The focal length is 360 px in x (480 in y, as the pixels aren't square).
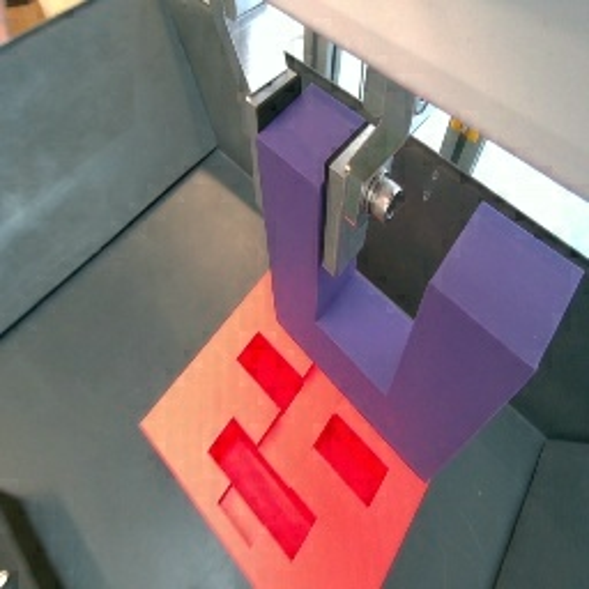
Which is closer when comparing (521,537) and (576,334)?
(576,334)

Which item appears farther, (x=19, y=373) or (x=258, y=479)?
(x=19, y=373)

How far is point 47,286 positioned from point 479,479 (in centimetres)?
53.9

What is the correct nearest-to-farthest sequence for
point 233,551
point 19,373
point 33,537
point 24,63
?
point 233,551, point 33,537, point 19,373, point 24,63

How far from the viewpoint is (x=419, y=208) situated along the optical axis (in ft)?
1.291

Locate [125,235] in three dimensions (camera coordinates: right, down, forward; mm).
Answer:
(-228, -62, 502)

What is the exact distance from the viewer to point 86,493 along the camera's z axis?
14.27 inches

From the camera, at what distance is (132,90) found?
1.666 feet

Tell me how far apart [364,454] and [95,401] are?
29.8 centimetres

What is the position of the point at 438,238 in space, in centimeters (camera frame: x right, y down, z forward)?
(16.5, -4.6, 39.2)

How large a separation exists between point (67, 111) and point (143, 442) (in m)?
0.338

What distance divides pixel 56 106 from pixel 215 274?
0.854ft

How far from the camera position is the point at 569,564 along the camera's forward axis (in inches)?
12.10

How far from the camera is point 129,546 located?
0.344m

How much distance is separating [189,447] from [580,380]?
0.367m

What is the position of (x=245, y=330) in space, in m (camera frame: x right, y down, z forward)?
(-0.046, 0.029, 0.384)

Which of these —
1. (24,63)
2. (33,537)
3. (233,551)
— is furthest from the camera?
(24,63)

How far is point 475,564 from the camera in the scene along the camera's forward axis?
342 mm

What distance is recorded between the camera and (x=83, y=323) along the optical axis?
44.3cm

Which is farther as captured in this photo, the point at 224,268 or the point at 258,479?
the point at 224,268

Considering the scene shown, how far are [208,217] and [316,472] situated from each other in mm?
316

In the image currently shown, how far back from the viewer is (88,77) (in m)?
0.479

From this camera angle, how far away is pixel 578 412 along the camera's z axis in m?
0.350
